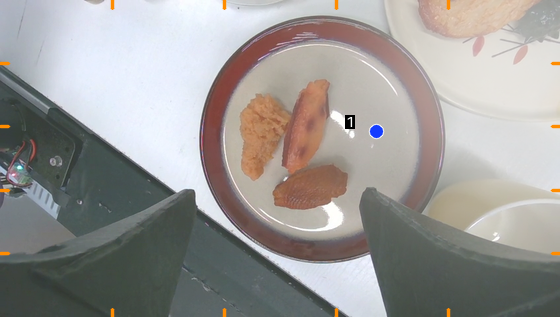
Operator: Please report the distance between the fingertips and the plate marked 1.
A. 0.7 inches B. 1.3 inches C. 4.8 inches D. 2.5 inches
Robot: C. 4.8 inches
